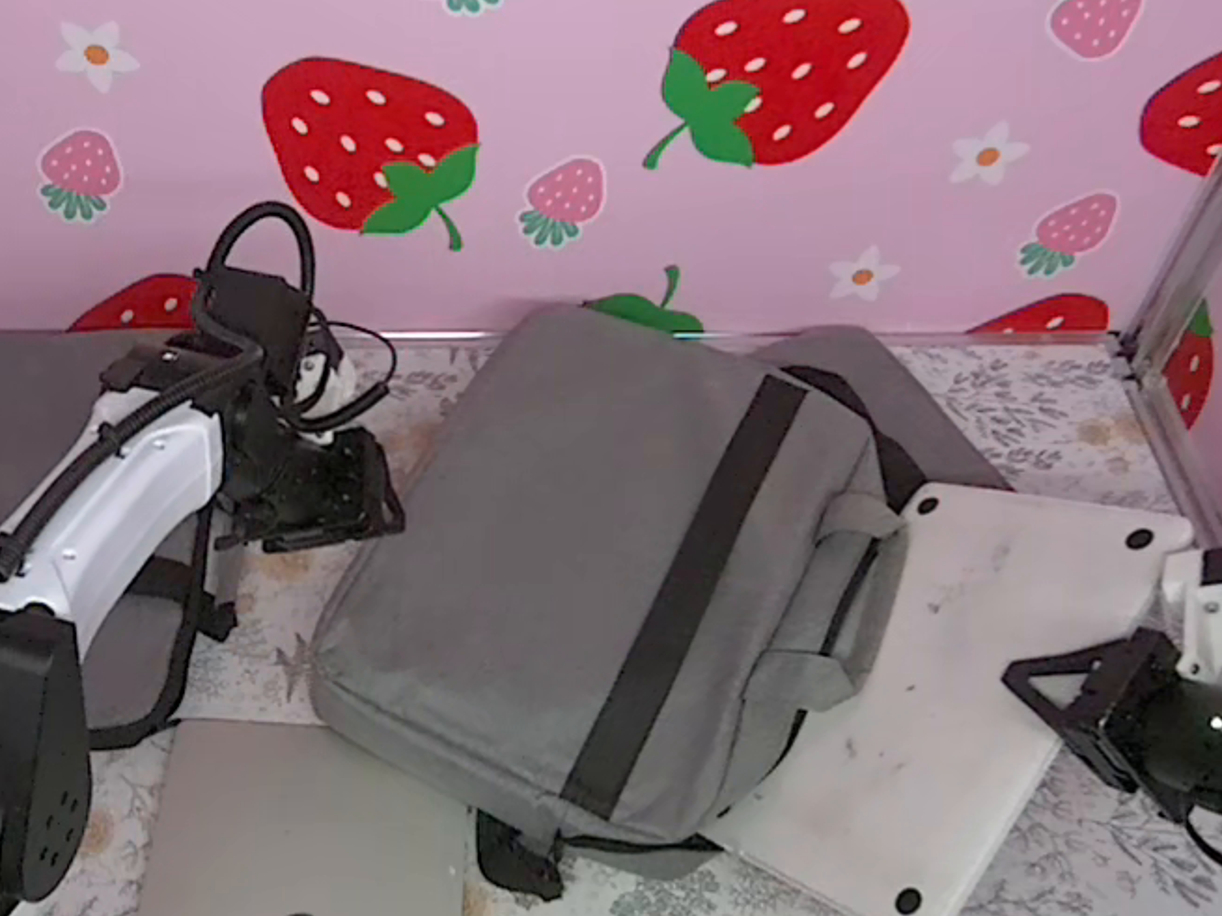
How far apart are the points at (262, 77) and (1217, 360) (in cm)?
85.6
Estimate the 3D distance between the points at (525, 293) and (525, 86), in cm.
20.5
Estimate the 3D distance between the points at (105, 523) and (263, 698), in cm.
41.7
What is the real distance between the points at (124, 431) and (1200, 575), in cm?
59.1
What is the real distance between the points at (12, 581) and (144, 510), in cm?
8.8
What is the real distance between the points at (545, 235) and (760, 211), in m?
0.184
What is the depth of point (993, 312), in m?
1.262
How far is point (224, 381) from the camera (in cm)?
72.1
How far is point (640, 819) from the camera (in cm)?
87.3
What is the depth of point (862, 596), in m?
0.937
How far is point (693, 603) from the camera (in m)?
0.952
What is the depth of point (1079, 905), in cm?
90.7
